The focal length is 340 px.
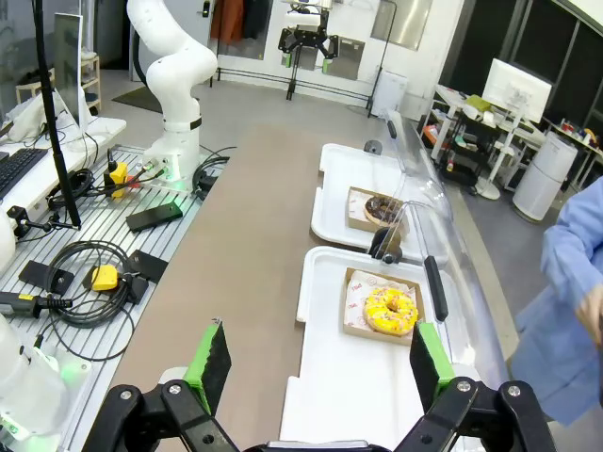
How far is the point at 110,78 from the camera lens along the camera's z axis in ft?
13.14

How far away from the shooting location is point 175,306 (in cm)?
51.8

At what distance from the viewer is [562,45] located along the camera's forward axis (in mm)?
2961

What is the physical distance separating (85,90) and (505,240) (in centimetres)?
442.9

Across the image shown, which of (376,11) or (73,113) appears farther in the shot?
(376,11)

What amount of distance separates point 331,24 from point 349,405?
415.3cm

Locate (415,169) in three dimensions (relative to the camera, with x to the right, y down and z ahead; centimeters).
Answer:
(21.9, -12.4, 62.9)

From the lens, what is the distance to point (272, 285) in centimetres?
59.2

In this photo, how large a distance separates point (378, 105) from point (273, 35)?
1.57 m

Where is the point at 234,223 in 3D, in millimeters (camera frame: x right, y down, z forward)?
(-142, -22, 700)

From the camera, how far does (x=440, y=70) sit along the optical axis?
3691 mm

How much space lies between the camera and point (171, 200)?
94.3 centimetres

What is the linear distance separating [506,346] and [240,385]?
69.23 inches

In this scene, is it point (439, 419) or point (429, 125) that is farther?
point (429, 125)

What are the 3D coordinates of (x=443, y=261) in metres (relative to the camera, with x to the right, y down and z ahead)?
(0.182, 0.035, 0.418)

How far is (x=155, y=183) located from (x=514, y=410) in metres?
1.05

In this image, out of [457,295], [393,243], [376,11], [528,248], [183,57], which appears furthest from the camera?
[376,11]

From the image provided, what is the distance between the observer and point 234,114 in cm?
330.9

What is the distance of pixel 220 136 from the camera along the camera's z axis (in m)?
2.84

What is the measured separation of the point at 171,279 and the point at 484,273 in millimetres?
2123

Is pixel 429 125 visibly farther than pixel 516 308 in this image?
Yes

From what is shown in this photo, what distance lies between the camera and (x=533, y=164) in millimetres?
2712

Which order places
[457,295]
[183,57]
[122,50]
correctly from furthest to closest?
[122,50] → [183,57] → [457,295]
